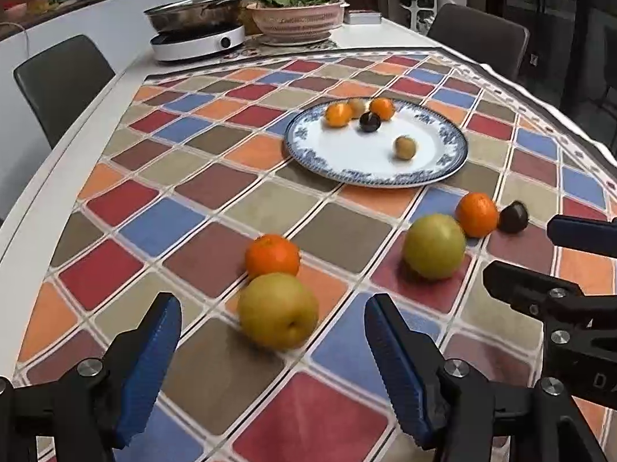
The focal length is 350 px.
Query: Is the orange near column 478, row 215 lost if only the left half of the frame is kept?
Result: Yes.
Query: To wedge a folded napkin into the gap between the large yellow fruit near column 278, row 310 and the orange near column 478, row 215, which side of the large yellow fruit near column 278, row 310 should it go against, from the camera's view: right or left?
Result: Right.
